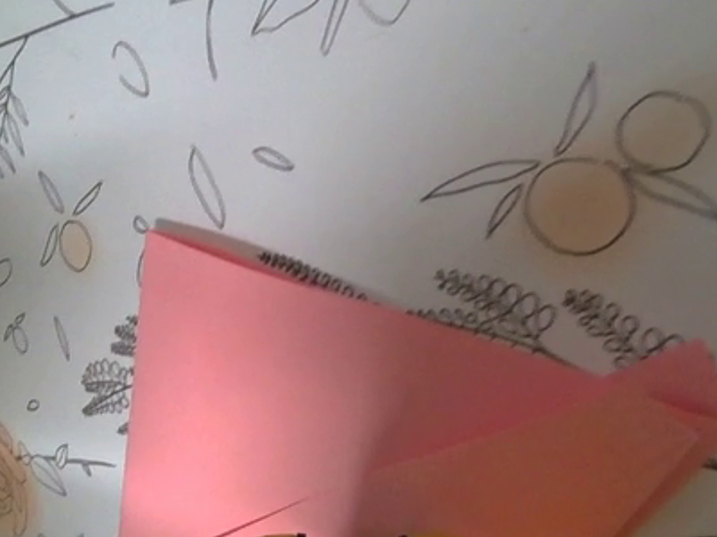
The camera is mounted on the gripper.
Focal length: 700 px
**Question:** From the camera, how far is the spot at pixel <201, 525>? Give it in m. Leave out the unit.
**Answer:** 0.114

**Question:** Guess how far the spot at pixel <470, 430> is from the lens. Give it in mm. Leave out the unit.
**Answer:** 86

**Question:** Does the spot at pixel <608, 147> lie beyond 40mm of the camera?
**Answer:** yes

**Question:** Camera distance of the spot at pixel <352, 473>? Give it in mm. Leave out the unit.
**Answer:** 96

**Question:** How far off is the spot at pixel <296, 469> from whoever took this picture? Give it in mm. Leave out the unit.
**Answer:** 102

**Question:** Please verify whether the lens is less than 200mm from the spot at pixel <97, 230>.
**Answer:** yes

